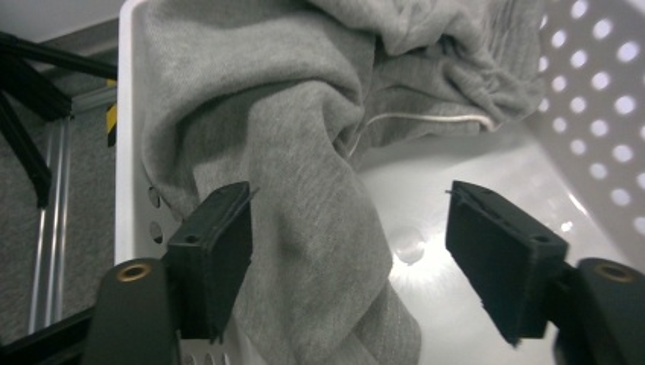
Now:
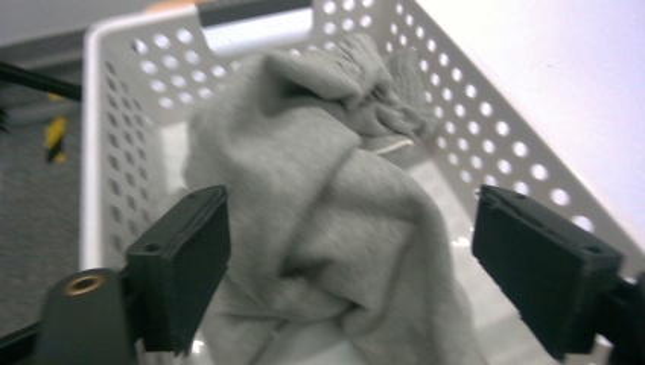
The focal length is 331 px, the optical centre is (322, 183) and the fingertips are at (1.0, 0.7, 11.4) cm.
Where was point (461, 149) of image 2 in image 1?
[595, 136]
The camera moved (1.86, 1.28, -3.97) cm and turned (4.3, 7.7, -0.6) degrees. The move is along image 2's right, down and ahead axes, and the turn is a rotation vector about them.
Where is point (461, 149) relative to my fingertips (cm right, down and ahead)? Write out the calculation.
Match in image 1: (595, 136)
Lens distortion: small
Corrected for the turn = (595, 136) rotated by (-4.3, -7.7, 0.6) degrees = (526, 167)
Shift in x = 526 - 461 = 65 px
Pixels from centre = 526 - 322 = 204 px
Depth = (focal length * move right - pixels from centre * move ahead) / shift = (331 * 1.86 - 204 * (-3.97)) / 65 = (615.66 - (-809.88)) / 65 = 1425.54 / 65 = 21.9 cm
Right of the camera = (x - centre x) * depth / focal length = (461 - 322) * 21.9 / 331 = 9.2 cm
Down from the camera = (y - centre y) * depth / focal length = (149 - 183) * 21.9 / 331 = -2.2 cm
Offset = (right, down, depth) - fingertips = (9.2, -2.2, 21.9) - (1.0, 0.7, 11.4) = (8.2, -2.9, 10.5) cm
Would closing now pinch that exact spot? no
